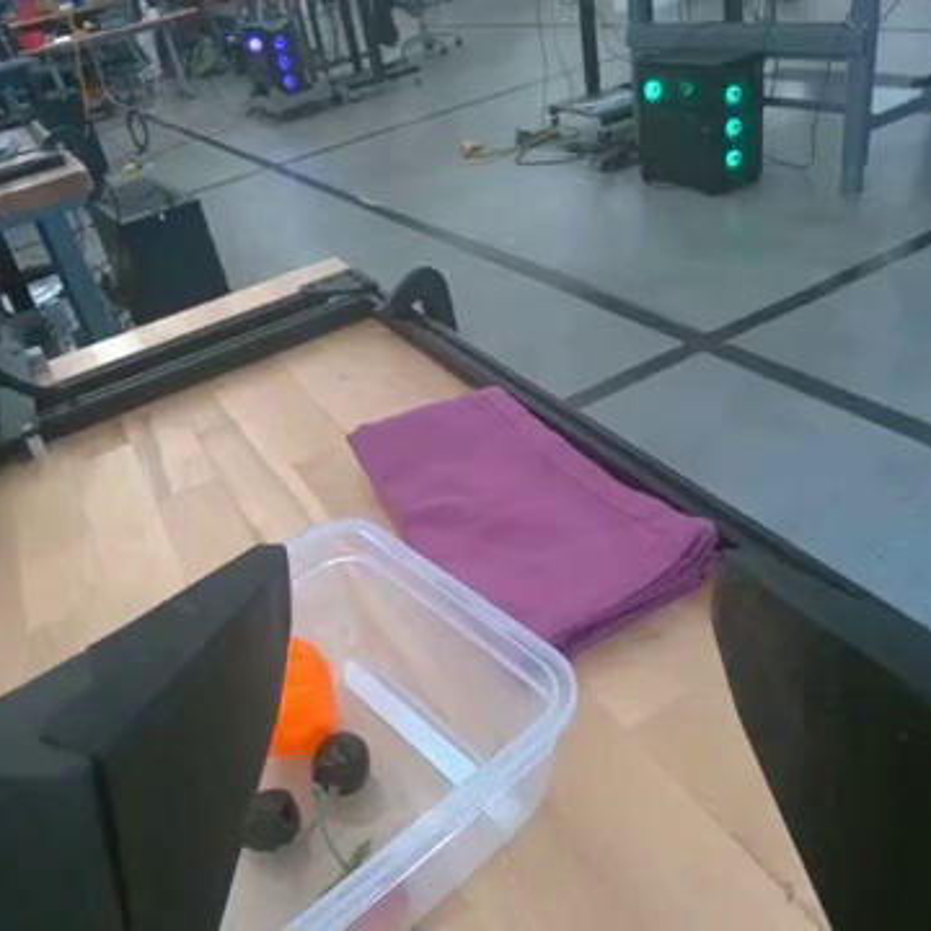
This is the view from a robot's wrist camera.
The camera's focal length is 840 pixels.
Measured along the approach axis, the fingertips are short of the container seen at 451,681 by 23.2 cm.
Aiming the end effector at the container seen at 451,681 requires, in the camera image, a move down.
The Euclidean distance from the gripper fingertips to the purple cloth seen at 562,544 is 33.9 cm.
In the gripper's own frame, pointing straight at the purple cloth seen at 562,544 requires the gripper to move down.
